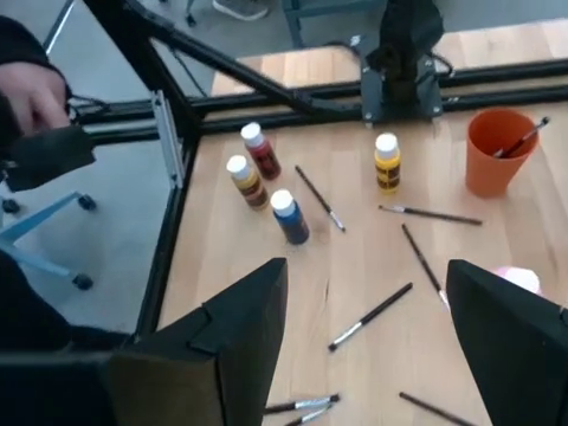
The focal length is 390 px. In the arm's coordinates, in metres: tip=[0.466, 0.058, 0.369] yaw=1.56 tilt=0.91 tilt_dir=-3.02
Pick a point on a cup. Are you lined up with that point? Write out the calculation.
Cup: pixel (498, 126)
Going straight down, the gripper lands at: (401, 396)
Offset right in the image ≈ 0.150 m
Offset up in the image ≈ 0.302 m
Image right, in the arm's axes = (cos(yaw), sin(yaw)) = (cos(1.56), sin(1.56)) = (0.011, 1.000)
Image up, in the arm's axes = (-sin(yaw), cos(yaw)) = (-1.000, 0.011)
Move = offset right × image right + offset up × image up = 0.150 × (0.011, 1.000) + 0.302 × (-1.000, 0.011) = (-0.300, 0.153) m
New position = tip + move = (0.466, 0.058) + (-0.300, 0.153) = (0.166, 0.211) m
Length of the move = √((-0.300)² + 0.153²) = 0.337 m
Lined up (within 0.02 m)? 0.337 ≥ 0.02, so no
